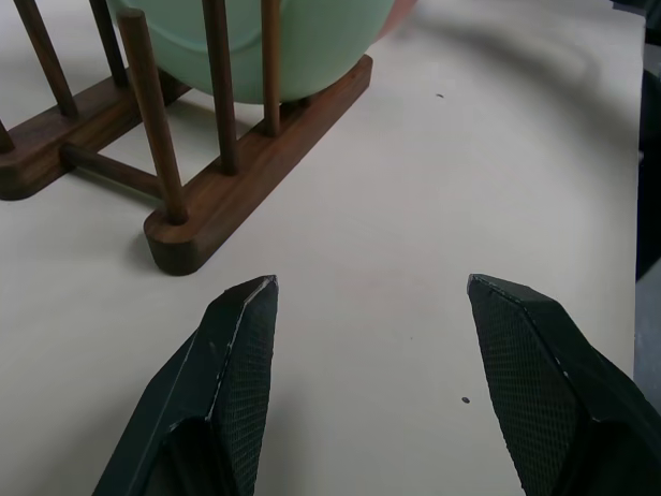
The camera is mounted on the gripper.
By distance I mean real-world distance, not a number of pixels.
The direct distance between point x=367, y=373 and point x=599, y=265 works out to 13.5 centimeters.
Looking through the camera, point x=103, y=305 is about 16.7 centimeters away.
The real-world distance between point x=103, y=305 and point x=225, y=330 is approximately 11.9 centimeters.
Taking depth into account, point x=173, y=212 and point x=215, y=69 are 5.9 centimeters apart.
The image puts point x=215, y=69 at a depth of 16.6 centimeters.
